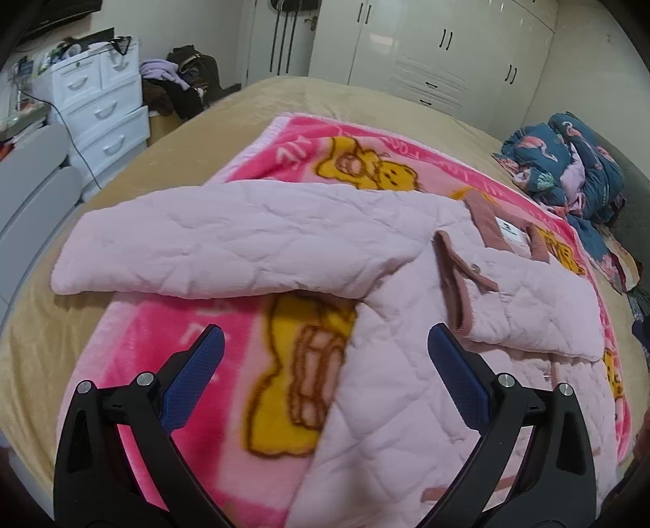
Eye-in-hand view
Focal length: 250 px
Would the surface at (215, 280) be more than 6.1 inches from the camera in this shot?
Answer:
Yes.
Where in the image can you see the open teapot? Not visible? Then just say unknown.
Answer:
unknown
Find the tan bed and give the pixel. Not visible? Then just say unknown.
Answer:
(325, 97)
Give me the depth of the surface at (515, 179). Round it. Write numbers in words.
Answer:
Twenty-nine inches.
